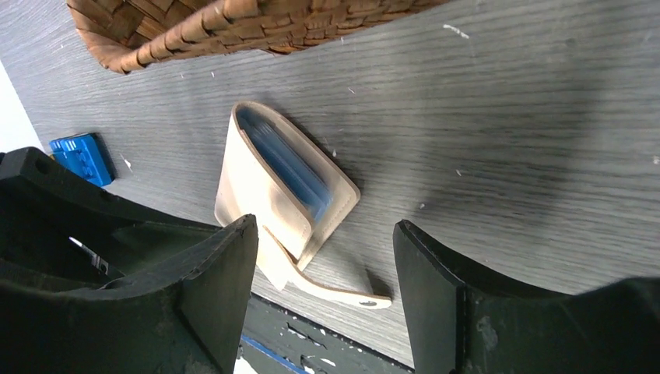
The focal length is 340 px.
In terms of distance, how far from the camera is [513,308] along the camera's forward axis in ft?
0.175

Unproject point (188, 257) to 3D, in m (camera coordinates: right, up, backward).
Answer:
(-0.041, -0.020, -0.097)

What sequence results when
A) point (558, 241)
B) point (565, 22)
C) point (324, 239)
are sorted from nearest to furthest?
point (565, 22) → point (558, 241) → point (324, 239)

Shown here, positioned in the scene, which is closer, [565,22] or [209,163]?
[565,22]

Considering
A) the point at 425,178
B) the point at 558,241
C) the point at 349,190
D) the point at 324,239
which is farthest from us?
the point at 324,239

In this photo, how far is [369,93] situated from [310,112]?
0.118 ft

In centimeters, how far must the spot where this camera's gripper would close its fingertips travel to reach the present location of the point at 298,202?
1.7

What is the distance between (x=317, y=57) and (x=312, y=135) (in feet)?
0.124

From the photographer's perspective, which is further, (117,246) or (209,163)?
(209,163)

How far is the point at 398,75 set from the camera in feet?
0.433

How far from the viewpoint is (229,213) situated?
0.213 m

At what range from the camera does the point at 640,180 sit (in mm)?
99

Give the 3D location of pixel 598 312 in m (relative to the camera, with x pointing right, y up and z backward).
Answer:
(0.033, -0.015, -0.041)

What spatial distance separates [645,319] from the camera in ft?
0.116

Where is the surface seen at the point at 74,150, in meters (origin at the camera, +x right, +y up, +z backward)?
(-0.273, 0.040, -0.353)

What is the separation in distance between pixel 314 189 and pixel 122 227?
0.110 m

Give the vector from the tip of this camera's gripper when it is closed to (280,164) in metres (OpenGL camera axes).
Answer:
(-0.022, 0.029, -0.014)

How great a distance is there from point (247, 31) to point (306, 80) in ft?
0.243

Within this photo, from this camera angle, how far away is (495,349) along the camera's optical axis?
0.201 feet

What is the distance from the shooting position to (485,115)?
119 millimetres

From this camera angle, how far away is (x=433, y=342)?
0.308 feet

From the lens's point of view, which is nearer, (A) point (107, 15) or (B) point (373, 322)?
(A) point (107, 15)

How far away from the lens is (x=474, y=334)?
2.67 inches

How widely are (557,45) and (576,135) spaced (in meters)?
0.028

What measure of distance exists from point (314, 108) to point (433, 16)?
0.068 meters

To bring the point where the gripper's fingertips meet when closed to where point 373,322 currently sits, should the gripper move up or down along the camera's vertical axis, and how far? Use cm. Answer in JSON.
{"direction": "down", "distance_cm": 6.3}

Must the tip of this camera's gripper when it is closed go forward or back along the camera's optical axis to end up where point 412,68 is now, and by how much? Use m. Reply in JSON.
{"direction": "back", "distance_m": 0.022}
